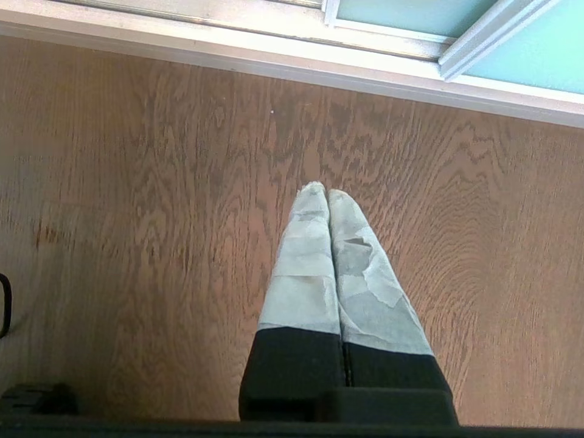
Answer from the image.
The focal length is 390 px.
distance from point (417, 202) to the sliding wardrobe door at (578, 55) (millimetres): 255
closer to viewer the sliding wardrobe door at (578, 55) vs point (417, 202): sliding wardrobe door at (578, 55)
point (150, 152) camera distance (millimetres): 563
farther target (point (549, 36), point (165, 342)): point (165, 342)
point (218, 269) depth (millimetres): 575
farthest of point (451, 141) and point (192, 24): point (451, 141)
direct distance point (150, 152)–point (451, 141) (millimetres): 437
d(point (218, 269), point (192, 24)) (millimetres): 332
